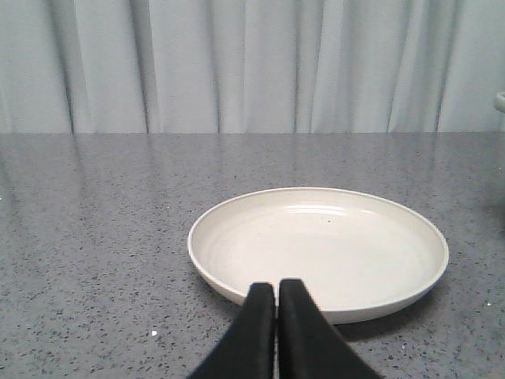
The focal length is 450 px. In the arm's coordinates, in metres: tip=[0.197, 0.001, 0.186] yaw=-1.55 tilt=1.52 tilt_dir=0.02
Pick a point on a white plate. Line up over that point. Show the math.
White plate: at (318, 249)
Going straight down, the gripper lands: below the image
Gap right in the image ~ 0.040 m
Gap up in the image ~ 0.223 m
Image right, in the arm's axes = (cos(yaw), sin(yaw)) = (cos(-1.55), sin(-1.55)) = (0.021, -1.000)
Image up, in the arm's axes = (-sin(yaw), cos(yaw)) = (1.000, 0.021)
Move = gap right * image right + gap up * image up = 0.040 * (0.021, -1.000) + 0.223 * (1.000, 0.021) = (0.224, -0.035) m
Goal = tip + move = (0.197, 0.001) + (0.224, -0.035) = (0.421, -0.034) m
Length of the move = sqrt(0.224**2 + (-0.035)**2) = 0.227 m
Lined up before moving (within 0.02 m)? 0.227 >= 0.02, so no
